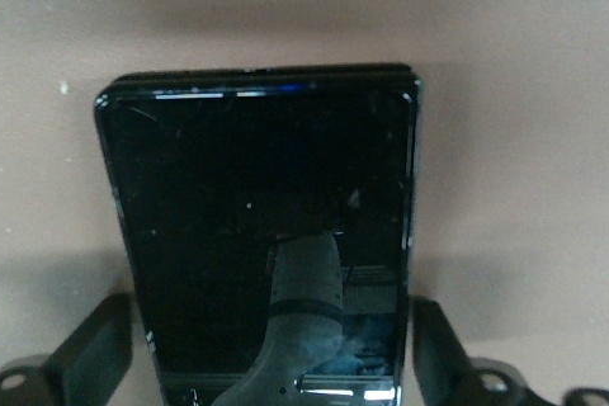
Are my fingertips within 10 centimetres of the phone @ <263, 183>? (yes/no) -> yes
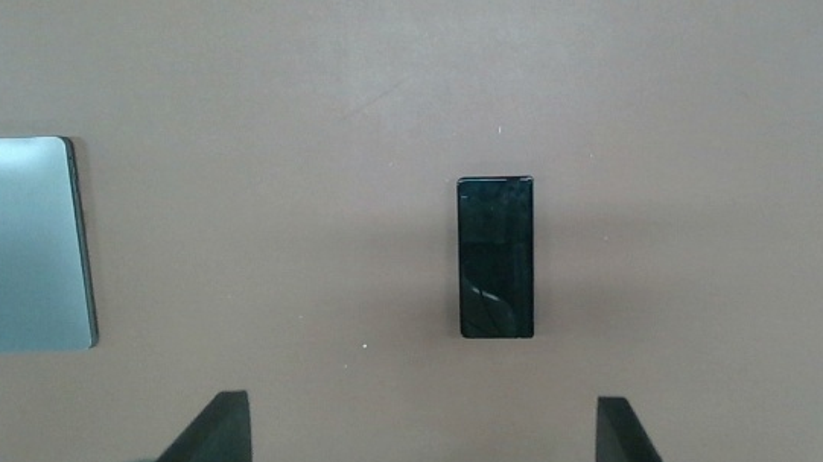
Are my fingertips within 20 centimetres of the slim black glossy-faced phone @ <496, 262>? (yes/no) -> no
